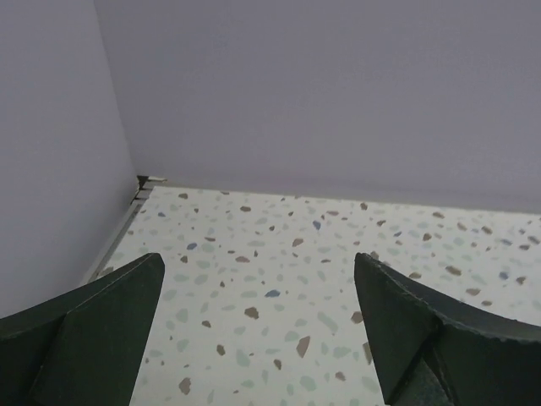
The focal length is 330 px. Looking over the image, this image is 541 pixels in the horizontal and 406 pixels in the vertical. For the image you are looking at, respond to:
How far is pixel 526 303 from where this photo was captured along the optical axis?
0.432m

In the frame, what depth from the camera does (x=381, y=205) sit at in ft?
1.916

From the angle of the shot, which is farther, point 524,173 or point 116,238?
point 524,173

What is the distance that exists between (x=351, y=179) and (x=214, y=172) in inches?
9.95

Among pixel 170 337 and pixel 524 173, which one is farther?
pixel 524 173

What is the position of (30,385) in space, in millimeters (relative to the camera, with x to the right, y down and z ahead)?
(-51, 37, 67)

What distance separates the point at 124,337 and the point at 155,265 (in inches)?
1.37

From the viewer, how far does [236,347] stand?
36.9 cm

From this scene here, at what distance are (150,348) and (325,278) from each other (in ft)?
0.762

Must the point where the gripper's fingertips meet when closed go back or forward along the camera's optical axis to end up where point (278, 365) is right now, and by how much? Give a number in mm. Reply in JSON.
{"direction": "forward", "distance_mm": 206}

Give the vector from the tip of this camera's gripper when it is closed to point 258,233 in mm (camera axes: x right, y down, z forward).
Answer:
(-19, 19, 367)

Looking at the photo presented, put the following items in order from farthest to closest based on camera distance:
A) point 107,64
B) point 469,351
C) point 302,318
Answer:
point 107,64
point 302,318
point 469,351

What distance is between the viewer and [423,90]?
49.5cm

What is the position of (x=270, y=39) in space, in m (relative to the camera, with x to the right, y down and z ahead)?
(-0.008, -0.236, 0.465)

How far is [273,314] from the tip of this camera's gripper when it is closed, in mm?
279

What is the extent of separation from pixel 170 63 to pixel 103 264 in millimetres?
309

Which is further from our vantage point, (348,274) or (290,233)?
(290,233)

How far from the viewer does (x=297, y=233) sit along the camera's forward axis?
52.0cm

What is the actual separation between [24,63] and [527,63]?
0.638m

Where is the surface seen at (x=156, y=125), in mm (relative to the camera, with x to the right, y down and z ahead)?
(-203, -136, 559)

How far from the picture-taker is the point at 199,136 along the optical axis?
568mm

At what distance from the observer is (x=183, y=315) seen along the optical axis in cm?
39.8

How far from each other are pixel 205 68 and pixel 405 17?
0.290 metres

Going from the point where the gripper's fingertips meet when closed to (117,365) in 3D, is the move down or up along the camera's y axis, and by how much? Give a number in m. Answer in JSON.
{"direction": "down", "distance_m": 0.027}

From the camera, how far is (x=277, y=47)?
18.56 inches

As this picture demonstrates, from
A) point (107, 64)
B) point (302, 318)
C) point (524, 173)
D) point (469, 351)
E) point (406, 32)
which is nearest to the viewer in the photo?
point (469, 351)

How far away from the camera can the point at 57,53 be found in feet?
1.283
